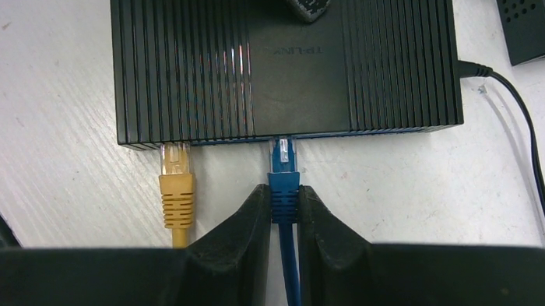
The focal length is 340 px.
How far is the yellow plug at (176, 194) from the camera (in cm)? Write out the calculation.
True size ≈ 1.2 cm
Edges: (162, 196), (193, 193)
Apparent size = √((193 − 162)² + (196 − 193)²) = 31 px
Distance from the camera = focal length × true size ÷ apparent size = 340 × 1.2 ÷ 31 = 13.2 cm
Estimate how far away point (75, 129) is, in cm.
14.5
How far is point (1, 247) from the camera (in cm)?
13.9
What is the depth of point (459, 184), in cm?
17.1
